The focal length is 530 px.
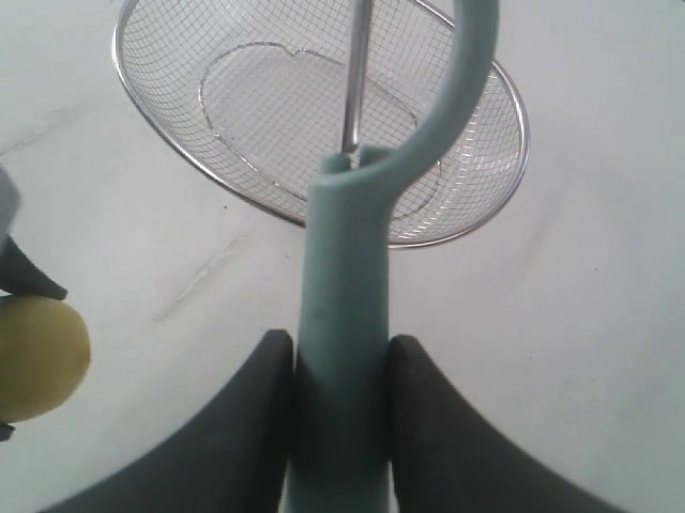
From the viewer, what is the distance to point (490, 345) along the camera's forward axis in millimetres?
360

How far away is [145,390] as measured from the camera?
337 millimetres

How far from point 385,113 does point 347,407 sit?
0.363m

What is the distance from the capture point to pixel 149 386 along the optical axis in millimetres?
339

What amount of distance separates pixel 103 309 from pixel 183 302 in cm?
5.3

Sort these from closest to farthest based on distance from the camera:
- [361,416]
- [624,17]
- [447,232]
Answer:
[361,416] < [447,232] < [624,17]

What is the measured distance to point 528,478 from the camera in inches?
2.54

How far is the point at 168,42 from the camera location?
40.9 centimetres

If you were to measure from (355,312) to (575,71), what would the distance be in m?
0.444

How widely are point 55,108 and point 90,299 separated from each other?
17.1cm

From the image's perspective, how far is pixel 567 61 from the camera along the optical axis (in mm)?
472

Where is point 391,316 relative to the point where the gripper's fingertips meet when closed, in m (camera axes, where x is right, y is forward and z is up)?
(0.034, 0.247, -0.024)

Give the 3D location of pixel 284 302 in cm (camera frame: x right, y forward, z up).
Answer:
(-3.9, 36.7, -4.8)

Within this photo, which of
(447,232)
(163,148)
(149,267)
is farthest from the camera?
(163,148)

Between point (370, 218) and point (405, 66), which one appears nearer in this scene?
point (370, 218)

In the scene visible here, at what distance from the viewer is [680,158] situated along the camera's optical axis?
43.2cm

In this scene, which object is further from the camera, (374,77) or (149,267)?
(374,77)

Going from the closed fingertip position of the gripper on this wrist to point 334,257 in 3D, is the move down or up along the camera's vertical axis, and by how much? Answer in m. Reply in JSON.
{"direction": "up", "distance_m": 0.029}

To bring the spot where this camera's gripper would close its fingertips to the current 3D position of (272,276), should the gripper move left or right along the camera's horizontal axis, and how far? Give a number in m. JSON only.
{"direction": "left", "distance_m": 0.050}

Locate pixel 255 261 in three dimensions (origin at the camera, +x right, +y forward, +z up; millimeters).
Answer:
(-61, 379, -20)

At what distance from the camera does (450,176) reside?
0.403 m

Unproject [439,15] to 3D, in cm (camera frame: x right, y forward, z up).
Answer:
(7.5, 40.2, 16.6)

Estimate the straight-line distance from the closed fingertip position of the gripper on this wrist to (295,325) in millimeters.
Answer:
245

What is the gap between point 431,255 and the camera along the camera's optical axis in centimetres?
38.7

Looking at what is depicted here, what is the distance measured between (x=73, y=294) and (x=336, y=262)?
315mm

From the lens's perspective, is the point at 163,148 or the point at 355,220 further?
the point at 163,148

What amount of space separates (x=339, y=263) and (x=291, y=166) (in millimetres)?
309
